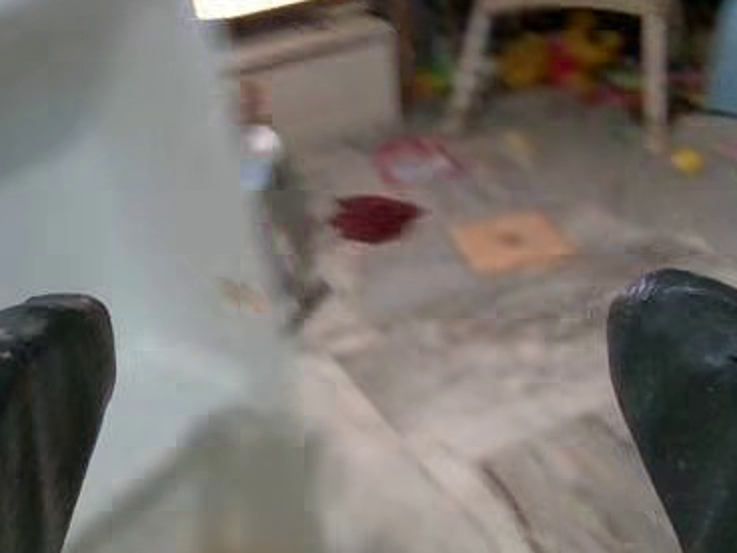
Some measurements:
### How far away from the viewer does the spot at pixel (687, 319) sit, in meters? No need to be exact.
Approx. 0.09 m

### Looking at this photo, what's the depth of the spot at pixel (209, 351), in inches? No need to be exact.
Approx. 18 in

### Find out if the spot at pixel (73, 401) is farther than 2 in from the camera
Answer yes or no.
Yes

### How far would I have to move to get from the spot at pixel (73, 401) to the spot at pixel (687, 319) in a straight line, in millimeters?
Approx. 67 mm

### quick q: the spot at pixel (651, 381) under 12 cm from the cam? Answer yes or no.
Yes

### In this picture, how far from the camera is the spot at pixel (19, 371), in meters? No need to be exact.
Approx. 0.07 m

